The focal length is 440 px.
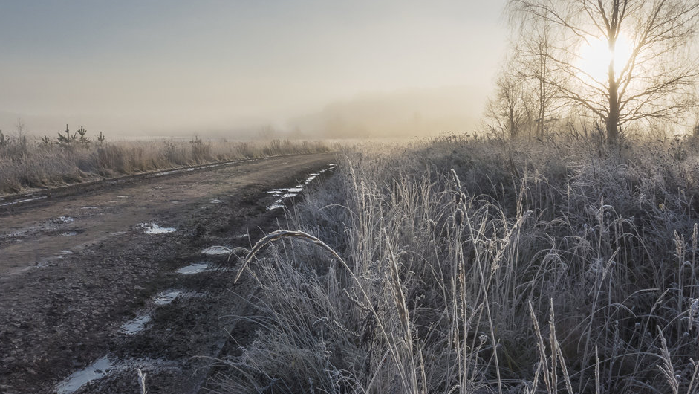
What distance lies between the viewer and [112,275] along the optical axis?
3.95 meters

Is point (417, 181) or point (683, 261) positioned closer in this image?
point (683, 261)

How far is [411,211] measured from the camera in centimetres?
385

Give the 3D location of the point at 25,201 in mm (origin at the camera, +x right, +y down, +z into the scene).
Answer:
(-5361, 86, 7386)

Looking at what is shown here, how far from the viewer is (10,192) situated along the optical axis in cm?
860

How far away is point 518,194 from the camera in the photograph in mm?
4705

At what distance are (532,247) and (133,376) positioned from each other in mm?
2952

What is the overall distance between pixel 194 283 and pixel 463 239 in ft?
7.80

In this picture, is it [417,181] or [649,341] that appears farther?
[417,181]

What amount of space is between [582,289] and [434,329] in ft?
3.13

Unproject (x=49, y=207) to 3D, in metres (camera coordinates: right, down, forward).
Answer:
(-4.60, 0.17, 6.83)

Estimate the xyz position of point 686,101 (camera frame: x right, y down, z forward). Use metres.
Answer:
(9.03, -2.55, 11.82)

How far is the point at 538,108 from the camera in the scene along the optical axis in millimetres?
21821

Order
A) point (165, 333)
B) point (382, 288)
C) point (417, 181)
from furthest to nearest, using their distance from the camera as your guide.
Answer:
point (417, 181) > point (165, 333) > point (382, 288)

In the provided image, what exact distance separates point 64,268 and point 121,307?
110cm

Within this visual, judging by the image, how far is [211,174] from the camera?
40.5ft

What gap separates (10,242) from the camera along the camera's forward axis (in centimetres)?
485

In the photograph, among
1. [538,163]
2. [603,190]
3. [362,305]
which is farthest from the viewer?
[538,163]

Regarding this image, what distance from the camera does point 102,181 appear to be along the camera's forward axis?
10.3m

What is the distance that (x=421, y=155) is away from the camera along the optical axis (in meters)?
10.4

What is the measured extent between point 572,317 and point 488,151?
18.0 feet

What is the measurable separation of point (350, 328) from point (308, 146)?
33.1 metres

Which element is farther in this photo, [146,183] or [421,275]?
[146,183]
